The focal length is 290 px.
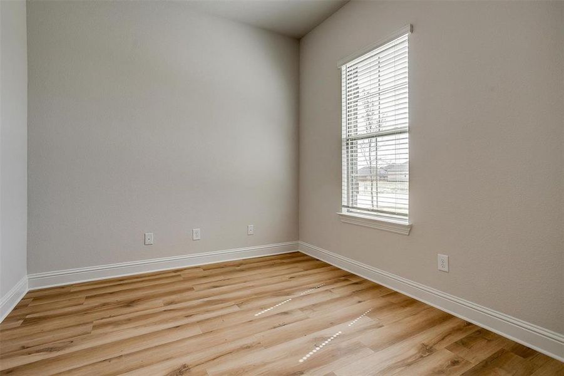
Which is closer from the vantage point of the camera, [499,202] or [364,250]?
[499,202]

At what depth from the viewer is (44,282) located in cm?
255

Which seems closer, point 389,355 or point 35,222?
point 389,355

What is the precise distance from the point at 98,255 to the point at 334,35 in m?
3.31

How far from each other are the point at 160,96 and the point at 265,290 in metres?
2.19

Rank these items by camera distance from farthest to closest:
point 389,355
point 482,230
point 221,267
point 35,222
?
point 221,267 → point 35,222 → point 482,230 → point 389,355

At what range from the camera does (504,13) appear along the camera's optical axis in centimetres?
180

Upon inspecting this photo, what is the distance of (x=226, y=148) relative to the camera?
3.38 meters

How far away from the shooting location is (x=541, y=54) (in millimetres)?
1653

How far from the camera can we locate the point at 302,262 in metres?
3.38

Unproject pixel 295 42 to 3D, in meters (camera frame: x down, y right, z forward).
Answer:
(-1.91, 0.17, 3.85)

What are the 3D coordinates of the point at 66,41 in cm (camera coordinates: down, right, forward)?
(-131, -193, 262)

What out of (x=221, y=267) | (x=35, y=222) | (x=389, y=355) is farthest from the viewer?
(x=221, y=267)

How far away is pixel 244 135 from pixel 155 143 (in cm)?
100

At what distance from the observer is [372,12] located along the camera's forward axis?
2729mm

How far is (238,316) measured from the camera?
2057 mm

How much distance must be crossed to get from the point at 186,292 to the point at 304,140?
2.26 meters

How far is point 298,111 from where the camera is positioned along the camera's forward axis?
3.87 m

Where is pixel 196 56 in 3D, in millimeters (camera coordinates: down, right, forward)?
(-1436, -932, 3205)

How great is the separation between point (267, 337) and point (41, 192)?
2.31 meters

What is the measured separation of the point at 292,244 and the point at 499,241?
94.5 inches

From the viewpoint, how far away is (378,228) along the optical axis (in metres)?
2.69

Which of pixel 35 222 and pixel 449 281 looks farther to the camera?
pixel 35 222
